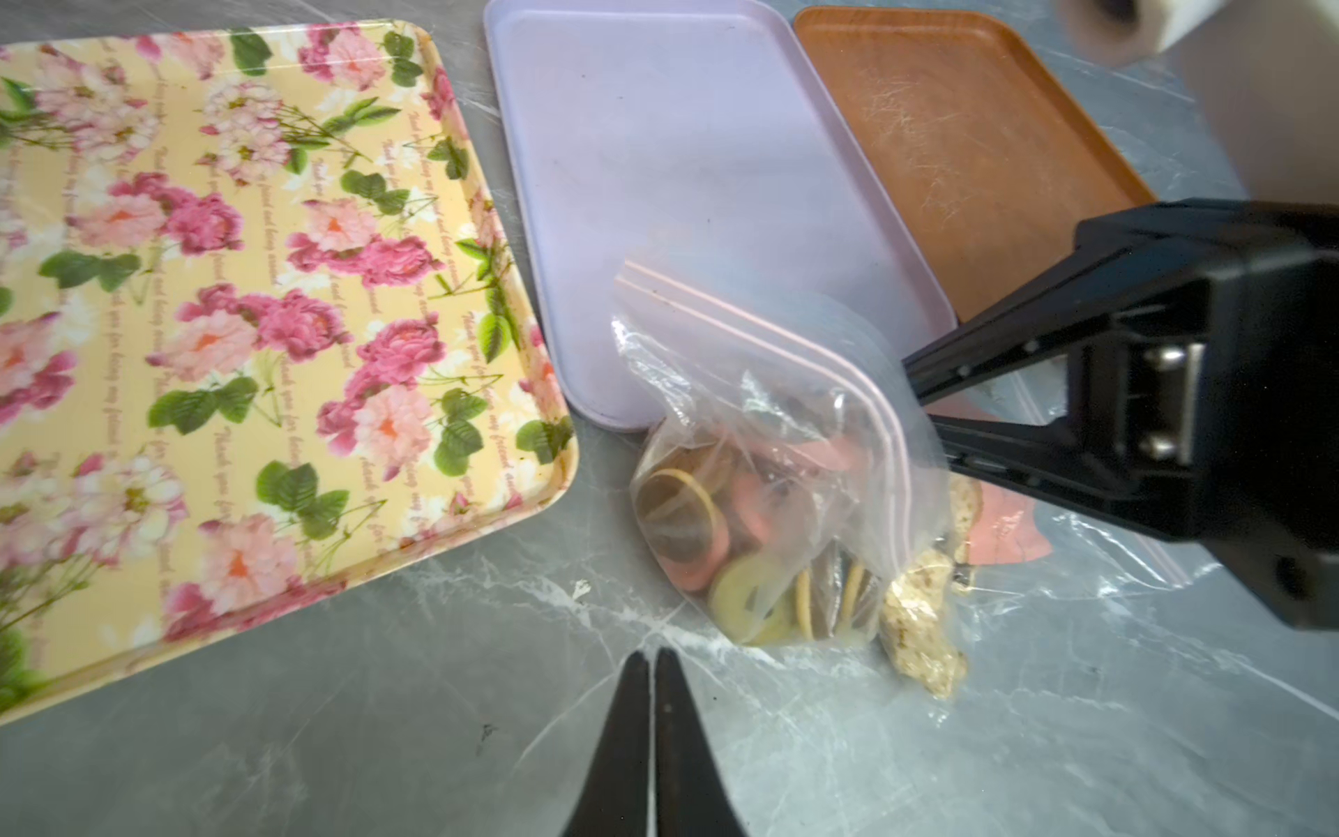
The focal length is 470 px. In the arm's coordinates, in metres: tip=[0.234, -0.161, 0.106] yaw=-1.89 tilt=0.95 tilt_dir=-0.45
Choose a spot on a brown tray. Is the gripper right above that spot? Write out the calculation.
Brown tray: pixel (992, 158)
Where the gripper would land: (608, 671)
Gap right in the picture ~ 0.269 m
Gap up in the picture ~ 0.315 m
Picture right, in the arm's axes = (cos(yaw), sin(yaw)) = (cos(-1.89), sin(-1.89)) = (-0.314, -0.949)
Picture up, in the arm's axes = (-sin(yaw), cos(yaw)) = (0.949, -0.314)
Move = gap right * picture right + gap up * picture up = 0.269 * (-0.314, -0.949) + 0.315 * (0.949, -0.314) = (0.214, -0.354) m
New position = tip + move = (0.234, -0.161) + (0.214, -0.354) = (0.448, -0.515) m
Distance to move = sqrt(0.214**2 + (-0.354)**2) = 0.414 m
Lined up (within 0.02 m)? 0.414 >= 0.02, so no
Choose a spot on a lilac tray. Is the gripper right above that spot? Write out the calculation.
Lilac tray: pixel (681, 141)
Where the gripper would land: (608, 671)
Gap right in the picture ~ 0.032 m
Gap up in the picture ~ 0.279 m
Picture right, in the arm's axes = (cos(yaw), sin(yaw)) = (cos(-1.89), sin(-1.89)) = (-0.314, -0.949)
Picture up, in the arm's axes = (-sin(yaw), cos(yaw)) = (0.949, -0.314)
Move = gap right * picture right + gap up * picture up = 0.032 * (-0.314, -0.949) + 0.279 * (0.949, -0.314) = (0.255, -0.118) m
New position = tip + move = (0.234, -0.161) + (0.255, -0.118) = (0.489, -0.279) m
Distance to move = sqrt(0.255**2 + (-0.118)**2) = 0.281 m
Lined up (within 0.02 m)? 0.281 >= 0.02, so no
